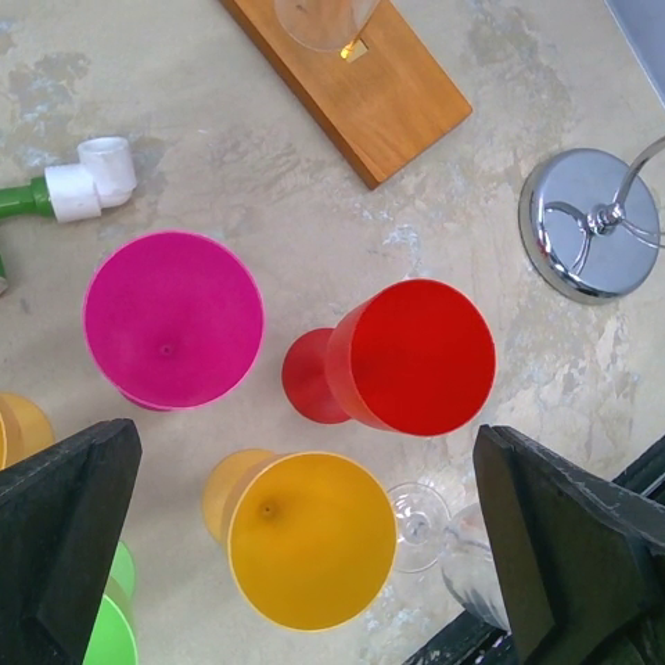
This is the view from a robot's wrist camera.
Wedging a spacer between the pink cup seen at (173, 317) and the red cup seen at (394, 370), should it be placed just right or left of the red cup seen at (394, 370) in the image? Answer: left
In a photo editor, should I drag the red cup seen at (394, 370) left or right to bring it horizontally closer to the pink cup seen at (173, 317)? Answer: left
